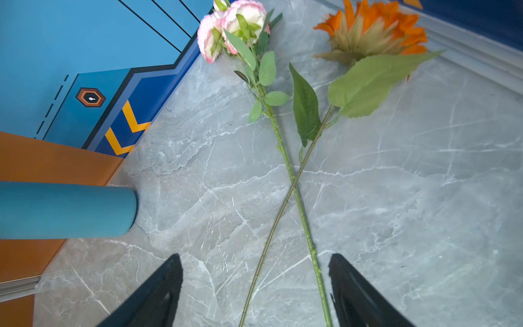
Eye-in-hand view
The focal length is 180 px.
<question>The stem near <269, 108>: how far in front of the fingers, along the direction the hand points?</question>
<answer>20.0 cm</answer>
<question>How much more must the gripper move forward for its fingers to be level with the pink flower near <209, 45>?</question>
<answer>31.0 cm</answer>
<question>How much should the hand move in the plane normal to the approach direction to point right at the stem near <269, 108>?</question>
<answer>Right by 2.4 cm / up by 3.0 cm</answer>
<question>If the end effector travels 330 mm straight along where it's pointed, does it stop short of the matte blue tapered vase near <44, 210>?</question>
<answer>No</answer>
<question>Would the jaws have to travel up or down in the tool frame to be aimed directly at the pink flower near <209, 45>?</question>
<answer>Up</answer>
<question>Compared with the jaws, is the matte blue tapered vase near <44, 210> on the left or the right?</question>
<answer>Left</answer>
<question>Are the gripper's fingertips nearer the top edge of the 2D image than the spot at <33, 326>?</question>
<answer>Yes</answer>
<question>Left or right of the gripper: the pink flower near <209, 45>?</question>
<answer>Left</answer>
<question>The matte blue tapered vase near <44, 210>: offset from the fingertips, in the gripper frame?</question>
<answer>Left by 32.6 cm / down by 11.0 cm / forward by 16.3 cm</answer>
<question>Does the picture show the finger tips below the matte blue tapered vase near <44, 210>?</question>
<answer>Yes</answer>
